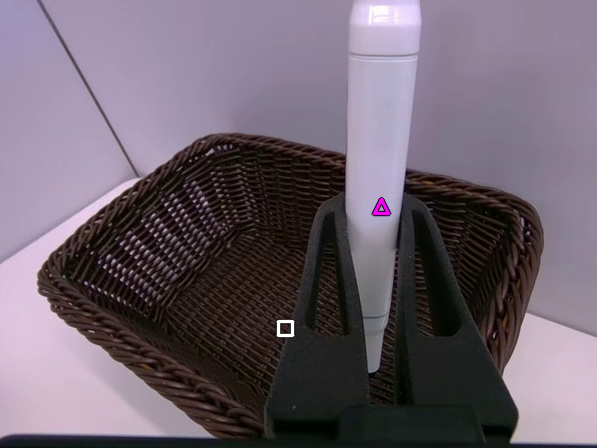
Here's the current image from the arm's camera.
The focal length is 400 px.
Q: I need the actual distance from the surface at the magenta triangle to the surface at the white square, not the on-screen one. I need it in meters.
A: 0.232
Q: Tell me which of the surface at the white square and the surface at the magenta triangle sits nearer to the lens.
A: surface at the magenta triangle
